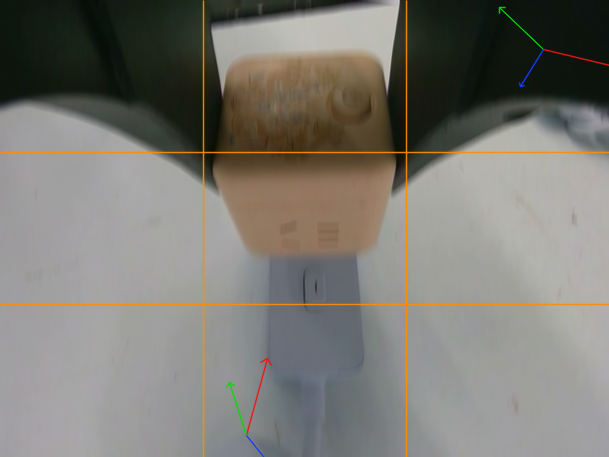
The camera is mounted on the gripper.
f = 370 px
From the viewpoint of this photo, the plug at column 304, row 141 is 11.2 centimeters away.
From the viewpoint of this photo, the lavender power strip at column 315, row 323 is 19.2 centimeters away.
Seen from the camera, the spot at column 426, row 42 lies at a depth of 9.4 centimeters.
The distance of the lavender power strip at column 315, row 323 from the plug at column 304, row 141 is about 11.0 centimeters.
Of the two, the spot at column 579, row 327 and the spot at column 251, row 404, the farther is the spot at column 579, row 327.
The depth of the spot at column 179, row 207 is 21.9 centimeters.
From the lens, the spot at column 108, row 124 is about 8.2 centimeters away.
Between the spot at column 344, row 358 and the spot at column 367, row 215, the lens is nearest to the spot at column 367, row 215.
